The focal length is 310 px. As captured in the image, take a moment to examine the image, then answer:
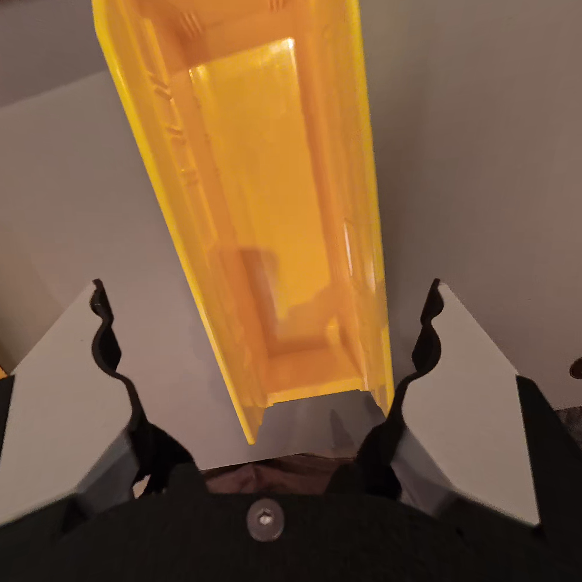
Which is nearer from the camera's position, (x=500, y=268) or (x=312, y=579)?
(x=312, y=579)

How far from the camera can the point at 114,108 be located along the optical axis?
0.270 metres

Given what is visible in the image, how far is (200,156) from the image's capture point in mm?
219

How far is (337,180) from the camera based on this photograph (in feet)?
0.684

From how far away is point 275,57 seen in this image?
8.87 inches

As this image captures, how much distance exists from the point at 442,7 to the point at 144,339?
414 mm

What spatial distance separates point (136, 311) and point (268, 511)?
341 mm

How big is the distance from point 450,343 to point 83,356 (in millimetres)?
105

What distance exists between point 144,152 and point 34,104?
213 millimetres

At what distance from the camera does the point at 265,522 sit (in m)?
0.050

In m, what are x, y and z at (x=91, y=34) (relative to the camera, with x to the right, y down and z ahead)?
(-0.162, -0.205, 0.250)

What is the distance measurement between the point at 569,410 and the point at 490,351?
5.220 feet

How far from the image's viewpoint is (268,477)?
0.505 meters

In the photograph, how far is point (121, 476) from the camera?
61 millimetres

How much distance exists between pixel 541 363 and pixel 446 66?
0.340 metres

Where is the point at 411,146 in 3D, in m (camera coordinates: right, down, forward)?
(0.106, -0.128, 0.295)

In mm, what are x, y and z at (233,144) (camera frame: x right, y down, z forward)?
(-47, -113, 245)

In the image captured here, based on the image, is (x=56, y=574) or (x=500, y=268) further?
(x=500, y=268)

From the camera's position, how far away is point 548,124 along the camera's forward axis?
29.4 centimetres

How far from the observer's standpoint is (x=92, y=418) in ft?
0.215
